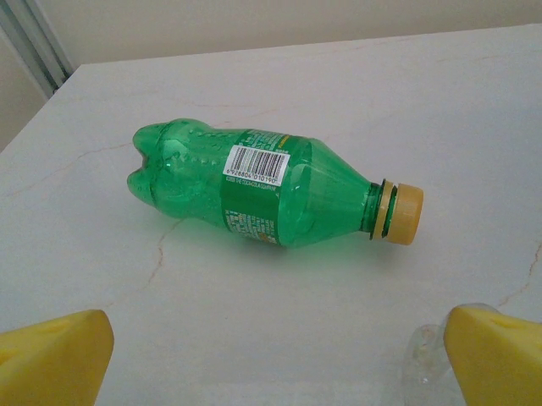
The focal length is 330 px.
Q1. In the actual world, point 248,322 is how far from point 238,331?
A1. 0.007 metres

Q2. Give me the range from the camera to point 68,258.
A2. 0.209 metres

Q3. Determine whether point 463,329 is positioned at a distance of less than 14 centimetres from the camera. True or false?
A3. True

